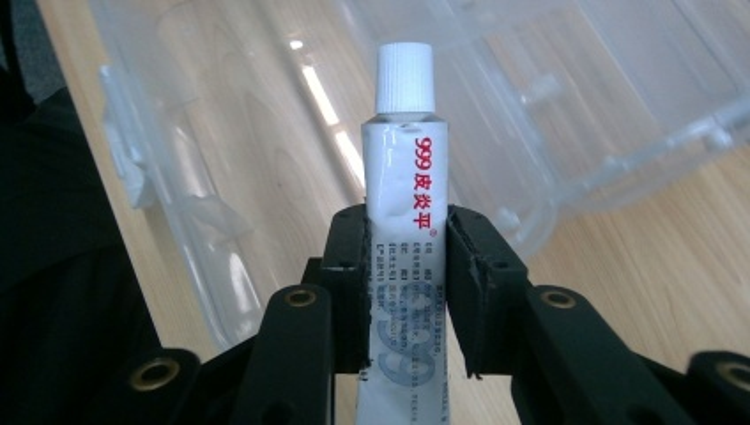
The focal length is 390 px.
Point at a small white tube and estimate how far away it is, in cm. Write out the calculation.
Location: (404, 135)
Edges: (372, 233), (444, 233)
Apparent size = 444 − 372 = 72 px
True size ≈ 1.8 cm
Distance = focal length × true size / apparent size = 390 × 1.8 / 72 = 9.8 cm
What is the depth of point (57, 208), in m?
0.288
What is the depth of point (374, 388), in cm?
9.6
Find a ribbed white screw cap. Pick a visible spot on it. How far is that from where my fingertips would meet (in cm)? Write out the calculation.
Where the fingertips would meet: at (404, 234), depth ≈ 11.2 cm
Ribbed white screw cap: at (404, 94), depth ≈ 9.5 cm
Forward = object depth − fingertip depth = 9.5 − 11.2 = -1.7 cm
Right of the fingertips ≈ -0.1 cm
Down from the fingertips ≈ -3.6 cm
Straight-line distance = √(forward² + right² + down²) = √((-1.7)² + (-0.1)² + (-3.6)²) = 4.0 cm
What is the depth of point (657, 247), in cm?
30.8
